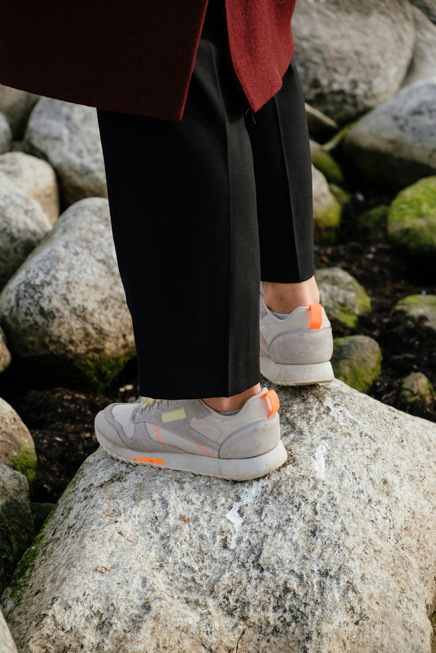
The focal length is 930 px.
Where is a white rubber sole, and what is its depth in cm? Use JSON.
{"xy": [201, 462], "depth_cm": 128.8}
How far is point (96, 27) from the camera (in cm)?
105.0
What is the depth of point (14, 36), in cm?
107.8
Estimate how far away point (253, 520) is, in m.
1.261
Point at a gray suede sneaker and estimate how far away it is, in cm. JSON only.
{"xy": [195, 436], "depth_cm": 126.7}
